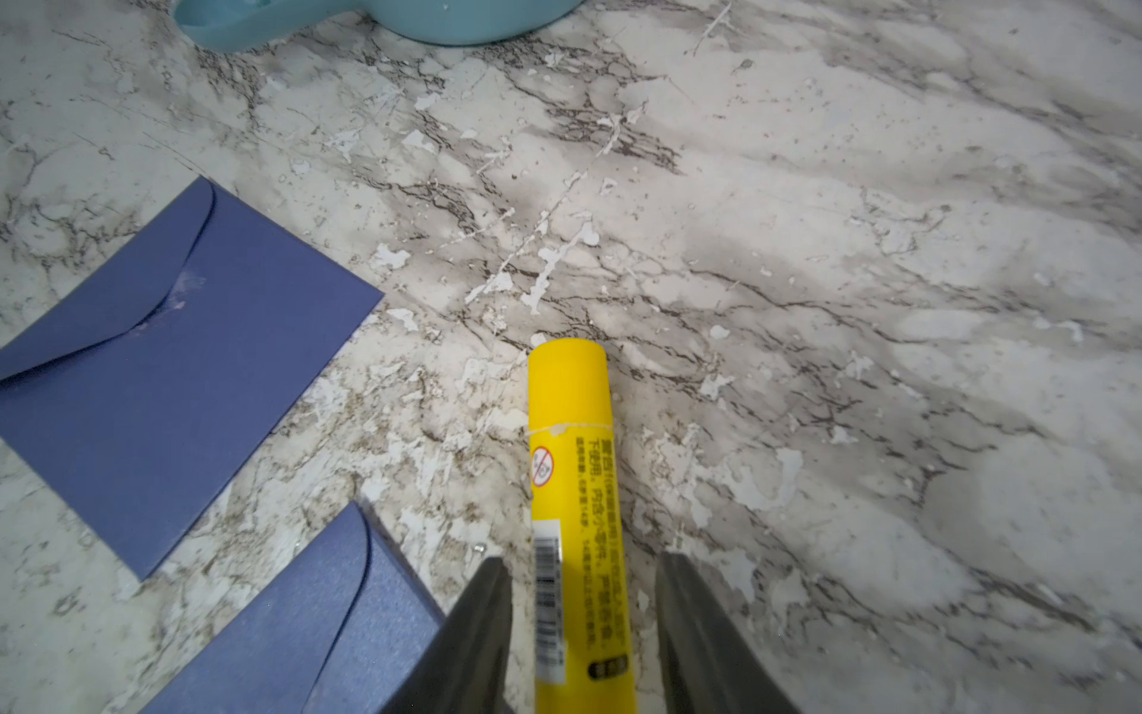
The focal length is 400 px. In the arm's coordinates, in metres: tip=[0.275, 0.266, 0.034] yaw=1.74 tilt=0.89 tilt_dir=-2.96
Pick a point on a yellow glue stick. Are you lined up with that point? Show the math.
Yellow glue stick: pixel (584, 665)
Going straight down, the gripper lands at: (576, 582)
Offset right in the image ≈ 0.003 m
Offset up in the image ≈ -0.015 m
Image right, in the arm's axes = (cos(yaw), sin(yaw)) = (cos(1.74), sin(1.74)) = (-0.168, 0.986)
Image up, in the arm's axes = (-sin(yaw), cos(yaw)) = (-0.986, -0.168)
Move = offset right × image right + offset up × image up = 0.003 × (-0.168, 0.986) + (-0.015) × (-0.986, -0.168) = (0.014, 0.005) m
Goal = tip + move = (0.275, 0.266) + (0.014, 0.005) = (0.289, 0.271) m
Distance to move = √(0.014² + 0.005²) = 0.015 m
Lined up (within 0.02 m)? 0.015 < 0.02, so yes
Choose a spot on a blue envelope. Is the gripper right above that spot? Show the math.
Blue envelope: pixel (160, 370)
Going straight down, the gripper lands at: (576, 582)
Offset right in the image ≈ -0.154 m
Offset up in the image ≈ 0.062 m
Image right, in the arm's axes = (cos(yaw), sin(yaw)) = (cos(1.74), sin(1.74)) = (-0.168, 0.986)
Image up, in the arm's axes = (-sin(yaw), cos(yaw)) = (-0.986, -0.168)
Move = offset right × image right + offset up × image up = -0.154 × (-0.168, 0.986) + 0.062 × (-0.986, -0.168) = (-0.035, -0.162) m
Goal = tip + move = (0.275, 0.266) + (-0.035, -0.162) = (0.240, 0.104) m
Distance to move = √((-0.035)² + (-0.162)²) = 0.166 m
Lined up (within 0.02 m)? 0.166 ≥ 0.02, so no
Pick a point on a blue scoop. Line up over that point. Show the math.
Blue scoop: pixel (228, 25)
Going straight down, the gripper lands at: (576, 582)
Offset right in the image ≈ -0.143 m
Offset up in the image ≈ 0.187 m
Image right, in the arm's axes = (cos(yaw), sin(yaw)) = (cos(1.74), sin(1.74)) = (-0.168, 0.986)
Image up, in the arm's axes = (-sin(yaw), cos(yaw)) = (-0.986, -0.168)
Move = offset right × image right + offset up × image up = -0.143 × (-0.168, 0.986) + 0.187 × (-0.986, -0.168) = (-0.160, -0.172) m
Goal = tip + move = (0.275, 0.266) + (-0.160, -0.172) = (0.115, 0.094) m
Distance to move = √((-0.160)² + (-0.172)²) = 0.235 m
Already lined up (within 0.02 m)? 0.235 ≥ 0.02, so no
